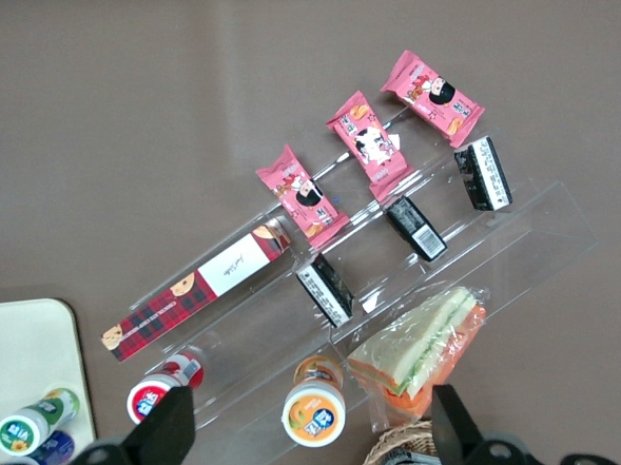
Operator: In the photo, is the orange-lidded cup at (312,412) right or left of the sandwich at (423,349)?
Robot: left
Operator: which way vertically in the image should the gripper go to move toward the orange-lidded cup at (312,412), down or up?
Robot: down
